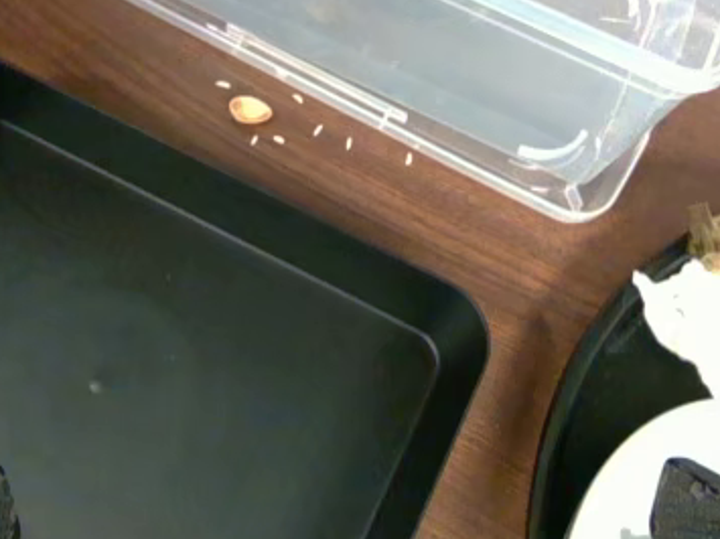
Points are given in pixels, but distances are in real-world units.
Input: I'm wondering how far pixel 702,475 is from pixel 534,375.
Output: They're about 21.2 centimetres apart.
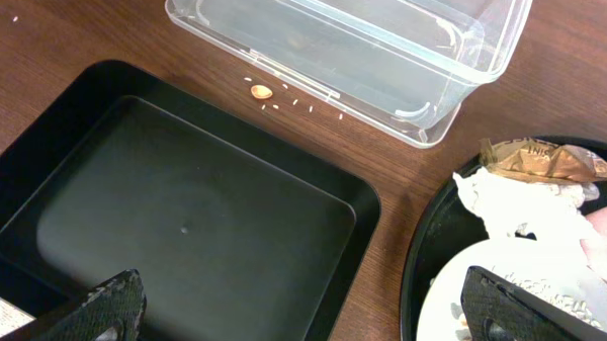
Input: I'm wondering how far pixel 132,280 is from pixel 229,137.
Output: They're about 21.7 centimetres apart.
